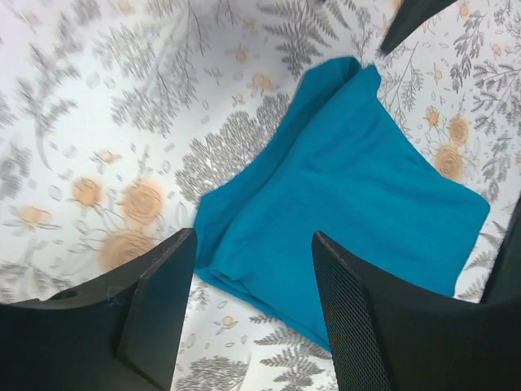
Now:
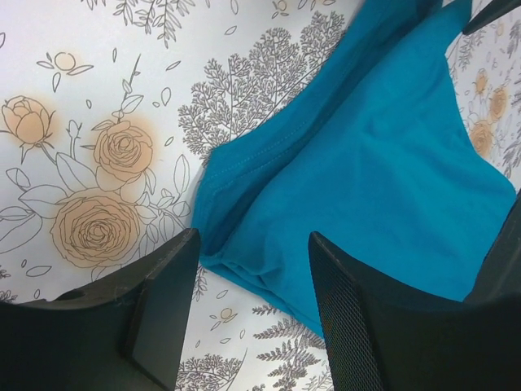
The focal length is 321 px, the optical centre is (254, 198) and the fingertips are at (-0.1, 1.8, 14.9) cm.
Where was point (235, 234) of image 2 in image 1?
[217, 250]
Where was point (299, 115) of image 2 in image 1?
[264, 165]
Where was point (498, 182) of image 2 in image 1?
[464, 194]
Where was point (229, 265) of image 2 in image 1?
[215, 273]
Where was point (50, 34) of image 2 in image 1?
[97, 142]
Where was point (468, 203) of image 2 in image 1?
[432, 215]
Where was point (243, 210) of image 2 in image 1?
[222, 234]
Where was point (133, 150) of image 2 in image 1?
[148, 203]
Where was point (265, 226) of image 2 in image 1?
[237, 243]
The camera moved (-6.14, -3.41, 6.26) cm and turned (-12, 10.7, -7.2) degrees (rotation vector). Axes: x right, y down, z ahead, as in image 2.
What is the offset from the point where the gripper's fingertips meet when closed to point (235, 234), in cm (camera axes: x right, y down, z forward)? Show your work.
In image 1: (217, 250)
Lens distortion: small
Without the rotation = (217, 250) rotated by (12, -10.7, 7.2) degrees = (153, 174)
Shift in x = 153 - 235 = -82 px
Pixels from centre = 153 - 254 = -101 px
Depth = (focal length * move right - pixels from centre * move ahead) / shift = (321 * (-6.14) - (-101) * 6.26) / (-82) = (-1970.94 - (-632.26)) / (-82) = -1338.68 / (-82) = 16.3 cm
Right of the camera = (x - centre x) * depth / focal length = (235 - 254) * 16.3 / 321 = -1.0 cm
Down from the camera = (y - centre y) * depth / focal length = (234 - 198) * 16.3 / 321 = 1.8 cm
From the fingertips = (right, down, depth) - fingertips = (-1.0, 1.8, 16.3) - (-0.1, 1.8, 14.9) = (-0.9, 0.0, 1.4) cm
Would the fingertips close on that exact spot? maybe
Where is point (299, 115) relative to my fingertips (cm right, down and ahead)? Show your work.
In image 1: (264, 165)
Lens distortion: small
Without the rotation = (264, 165) rotated by (12, -10.7, 7.2) degrees = (211, 91)
Shift in x = 211 - 299 = -88 px
Pixels from centre = 211 - 254 = -43 px
Depth = (focal length * move right - pixels from centre * move ahead) / shift = (321 * (-6.14) - (-43) * 6.26) / (-88) = (-1970.94 - (-269.18)) / (-88) = -1701.76 / (-88) = 19.3 cm
Right of the camera = (x - centre x) * depth / focal length = (299 - 254) * 19.3 / 321 = 2.7 cm
Down from the camera = (y - centre y) * depth / focal length = (115 - 198) * 19.3 / 321 = -5.0 cm
From the fingertips = (right, down, depth) - fingertips = (2.7, -5.0, 19.3) - (-0.1, 1.8, 14.9) = (2.8, -6.8, 4.4) cm
Would the fingertips close on that exact spot? no
